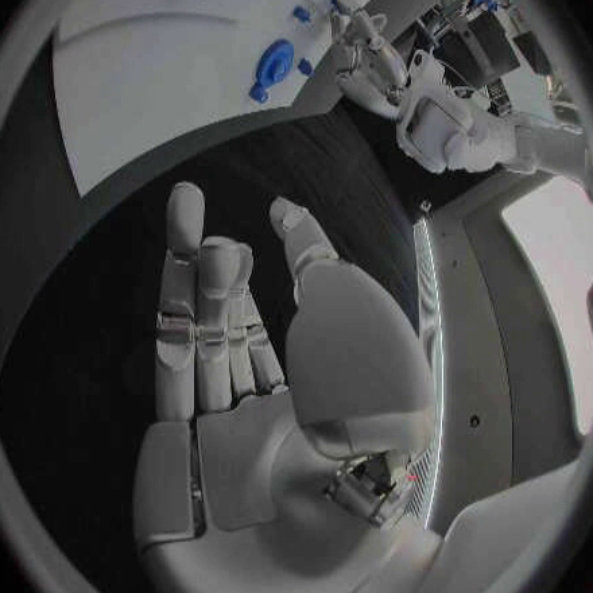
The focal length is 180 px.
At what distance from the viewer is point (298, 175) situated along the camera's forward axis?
960 mm

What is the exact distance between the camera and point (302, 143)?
1.064m

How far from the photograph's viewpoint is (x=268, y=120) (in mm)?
312

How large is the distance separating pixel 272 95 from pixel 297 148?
36.09 inches

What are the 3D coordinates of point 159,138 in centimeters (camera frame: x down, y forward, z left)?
(-12.8, 12.4, 13.8)

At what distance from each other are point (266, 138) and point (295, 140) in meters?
0.261

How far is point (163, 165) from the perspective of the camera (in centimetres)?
16.4

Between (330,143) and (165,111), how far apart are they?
1.586 metres

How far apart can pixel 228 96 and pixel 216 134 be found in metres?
0.063

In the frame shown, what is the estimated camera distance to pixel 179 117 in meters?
0.127

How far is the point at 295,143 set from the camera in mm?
1015

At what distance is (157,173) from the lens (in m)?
0.163

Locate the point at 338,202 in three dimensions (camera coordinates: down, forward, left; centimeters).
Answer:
(-51.9, 118.3, -29.9)

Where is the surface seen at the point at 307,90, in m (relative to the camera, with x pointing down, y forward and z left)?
(-0.390, 0.324, -0.032)

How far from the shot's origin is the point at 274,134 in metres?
0.901

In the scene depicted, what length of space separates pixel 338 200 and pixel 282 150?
485 millimetres

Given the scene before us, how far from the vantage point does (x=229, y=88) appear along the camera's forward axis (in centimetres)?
15.0
